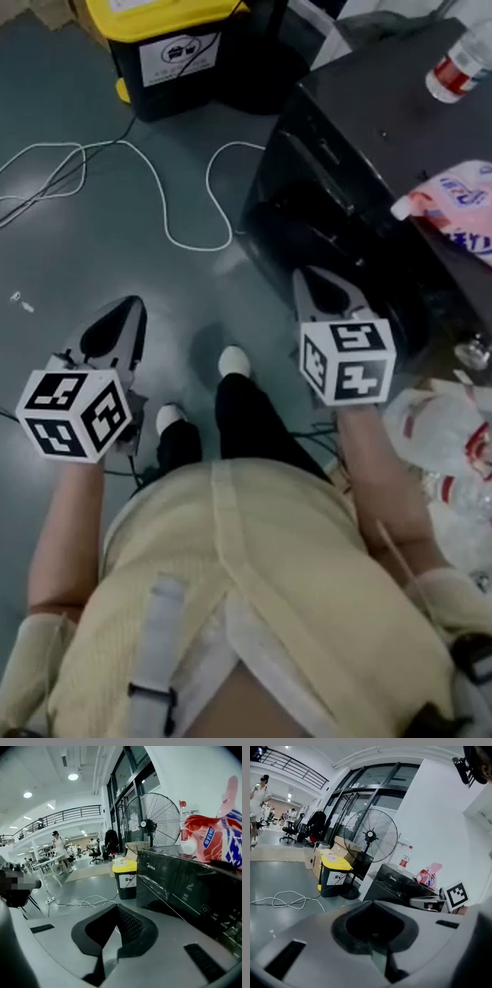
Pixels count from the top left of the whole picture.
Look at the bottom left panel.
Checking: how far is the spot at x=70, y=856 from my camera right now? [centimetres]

~453.7 cm

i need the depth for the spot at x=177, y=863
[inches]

~5.6 in

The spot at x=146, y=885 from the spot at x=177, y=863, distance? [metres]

~0.163 m

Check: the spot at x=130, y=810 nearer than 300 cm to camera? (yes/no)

yes

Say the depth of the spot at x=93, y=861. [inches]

~150.1 in

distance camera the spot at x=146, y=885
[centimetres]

~27.9 cm

